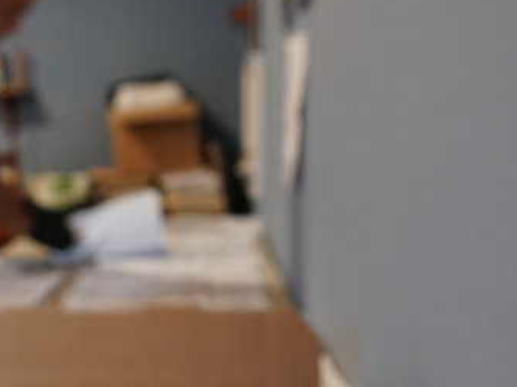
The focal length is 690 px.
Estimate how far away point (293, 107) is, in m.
1.162
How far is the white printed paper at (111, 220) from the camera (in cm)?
159.0
